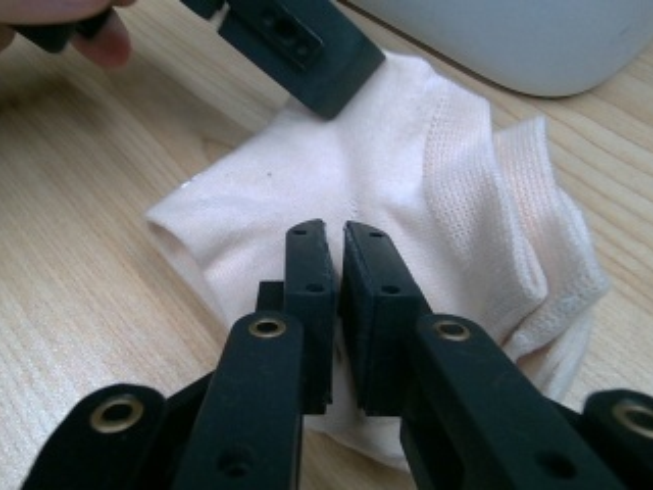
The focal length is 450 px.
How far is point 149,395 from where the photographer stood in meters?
0.058

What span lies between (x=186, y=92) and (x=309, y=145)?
2.67 inches

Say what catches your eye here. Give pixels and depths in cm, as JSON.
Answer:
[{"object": "sock", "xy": [435, 164], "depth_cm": 10.2}]

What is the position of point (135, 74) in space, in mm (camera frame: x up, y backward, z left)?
(63, -158, 70)

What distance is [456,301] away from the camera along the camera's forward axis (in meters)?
0.095

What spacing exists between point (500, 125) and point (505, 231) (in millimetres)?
77

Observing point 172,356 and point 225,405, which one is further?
point 172,356

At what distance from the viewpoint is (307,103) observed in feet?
0.386

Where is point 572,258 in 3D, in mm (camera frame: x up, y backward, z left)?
(-2, -85, -45)

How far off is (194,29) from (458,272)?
0.472 ft

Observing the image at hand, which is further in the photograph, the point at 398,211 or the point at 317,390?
the point at 398,211

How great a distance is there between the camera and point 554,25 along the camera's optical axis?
131mm

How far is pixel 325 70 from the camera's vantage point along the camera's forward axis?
0.115 m

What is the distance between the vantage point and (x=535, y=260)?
8.6 cm

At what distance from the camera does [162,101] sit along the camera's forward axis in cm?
15.2

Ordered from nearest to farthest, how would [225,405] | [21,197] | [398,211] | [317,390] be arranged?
[225,405]
[317,390]
[398,211]
[21,197]

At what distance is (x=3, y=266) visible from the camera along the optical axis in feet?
0.385

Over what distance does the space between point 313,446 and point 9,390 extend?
7.5 centimetres
